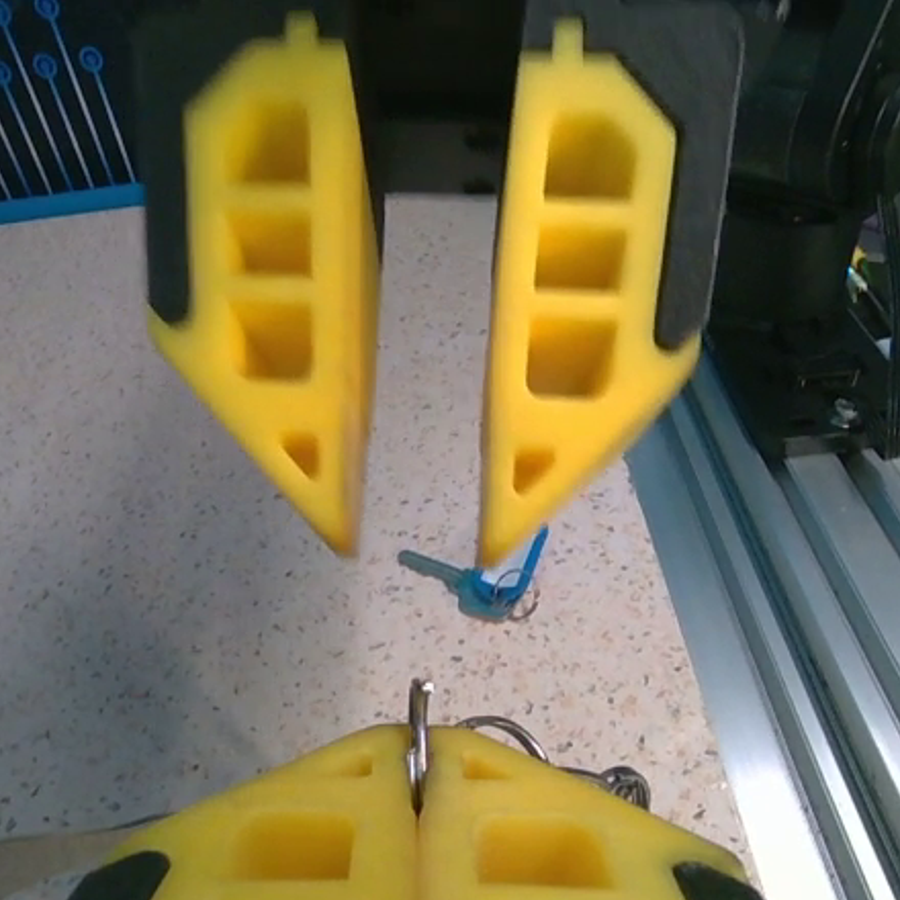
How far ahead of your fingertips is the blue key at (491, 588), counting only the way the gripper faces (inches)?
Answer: Along the gripper's pointing direction, the blue key at (491, 588) lies ahead of the fingertips by 7.1 in.
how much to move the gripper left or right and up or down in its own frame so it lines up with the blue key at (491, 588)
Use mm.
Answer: The sideways and vertical offset from the gripper's axis to the blue key at (491, 588) is 26 mm to the right and 96 mm down.
